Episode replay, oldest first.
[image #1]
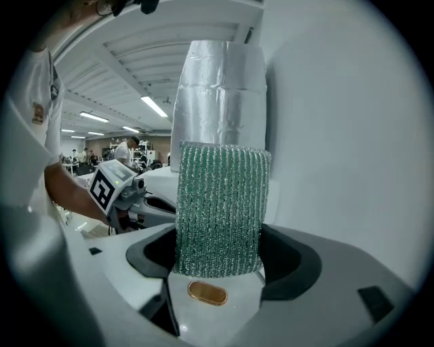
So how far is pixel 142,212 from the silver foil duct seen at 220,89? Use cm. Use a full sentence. The vector from pixel 142,212 to the silver foil duct seen at 220,89 has a length of 46.0 cm.
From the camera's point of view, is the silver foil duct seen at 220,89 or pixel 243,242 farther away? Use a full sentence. Depth comparison of pixel 243,242 and the silver foil duct seen at 220,89: the farther is the silver foil duct seen at 220,89.
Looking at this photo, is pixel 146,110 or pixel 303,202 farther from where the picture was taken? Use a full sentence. Measured from the camera, the farther of pixel 146,110 and pixel 303,202 is pixel 146,110.
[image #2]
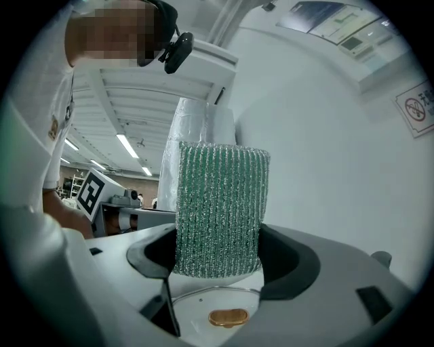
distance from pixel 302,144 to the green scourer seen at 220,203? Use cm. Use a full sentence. Measured point to point, pixel 302,144 and the green scourer seen at 220,203 are 37.4 cm apart.
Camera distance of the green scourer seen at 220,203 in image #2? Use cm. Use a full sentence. The camera is separated from the green scourer seen at 220,203 in image #2 by 10.0 cm.
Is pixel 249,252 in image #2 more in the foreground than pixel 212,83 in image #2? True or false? True.
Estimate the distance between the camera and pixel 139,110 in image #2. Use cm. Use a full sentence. Judging by eye, pixel 139,110 in image #2 is 147.1 cm from the camera.
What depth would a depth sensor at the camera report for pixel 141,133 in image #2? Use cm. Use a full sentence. The estimated depth of pixel 141,133 in image #2 from the camera is 201.9 cm.
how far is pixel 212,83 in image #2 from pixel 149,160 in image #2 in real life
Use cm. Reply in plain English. Straight-line distance, pixel 149,160 in image #2 to pixel 212,83 in image #2: 324.3 cm.
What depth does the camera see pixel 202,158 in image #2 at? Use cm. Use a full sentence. The image puts pixel 202,158 in image #2 at a depth of 10.4 cm.
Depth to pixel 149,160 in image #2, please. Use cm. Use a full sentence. The range from the camera to pixel 149,160 in image #2 is 325.4 cm.
